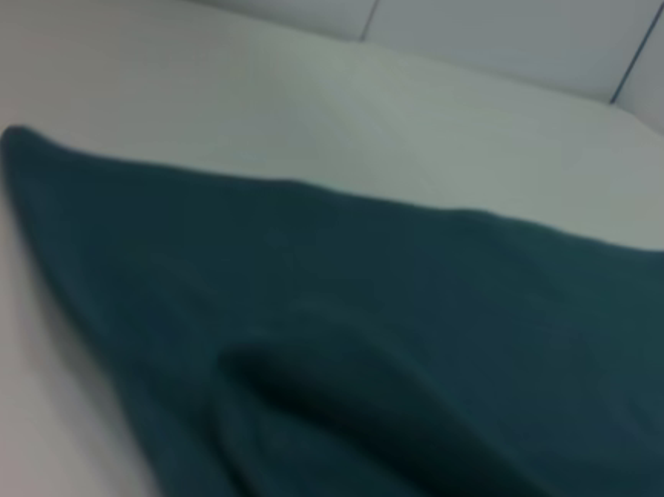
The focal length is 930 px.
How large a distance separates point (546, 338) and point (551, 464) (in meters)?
0.117

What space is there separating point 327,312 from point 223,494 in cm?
15.0

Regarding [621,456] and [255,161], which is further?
[255,161]

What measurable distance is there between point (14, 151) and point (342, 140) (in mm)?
276

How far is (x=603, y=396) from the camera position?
1.577 ft

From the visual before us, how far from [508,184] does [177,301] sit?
15.62 inches

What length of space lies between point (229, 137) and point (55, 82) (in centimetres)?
11.5

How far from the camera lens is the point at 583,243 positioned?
670 millimetres

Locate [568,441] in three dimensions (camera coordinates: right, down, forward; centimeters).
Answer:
(10.6, 8.7, 42.9)

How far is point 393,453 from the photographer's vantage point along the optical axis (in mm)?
363

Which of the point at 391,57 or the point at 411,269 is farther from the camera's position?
the point at 391,57

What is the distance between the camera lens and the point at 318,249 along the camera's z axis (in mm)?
508

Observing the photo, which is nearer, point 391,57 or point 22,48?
point 22,48

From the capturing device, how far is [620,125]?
109.1 centimetres

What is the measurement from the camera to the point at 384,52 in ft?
3.243

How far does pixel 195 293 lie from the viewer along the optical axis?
1.383 ft

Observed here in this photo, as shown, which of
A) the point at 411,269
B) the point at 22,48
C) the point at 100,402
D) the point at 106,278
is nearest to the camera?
the point at 100,402

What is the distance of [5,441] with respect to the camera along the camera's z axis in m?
0.303

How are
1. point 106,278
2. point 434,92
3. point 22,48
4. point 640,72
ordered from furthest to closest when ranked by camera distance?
point 640,72, point 434,92, point 22,48, point 106,278

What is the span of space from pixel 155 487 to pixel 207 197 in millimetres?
231

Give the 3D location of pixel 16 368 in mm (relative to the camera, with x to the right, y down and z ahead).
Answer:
(-113, 43, 335)

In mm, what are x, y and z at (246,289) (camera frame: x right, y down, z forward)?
(-41, 19, 443)

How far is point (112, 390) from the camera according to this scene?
1.133ft
